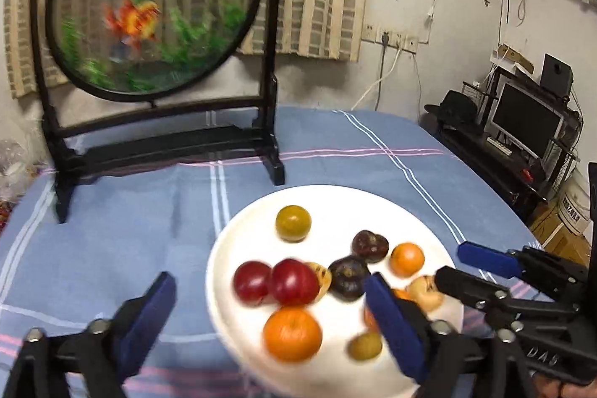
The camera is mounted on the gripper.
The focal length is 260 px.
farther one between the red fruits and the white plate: white plate
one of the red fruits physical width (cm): 3.6
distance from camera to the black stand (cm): 23.7
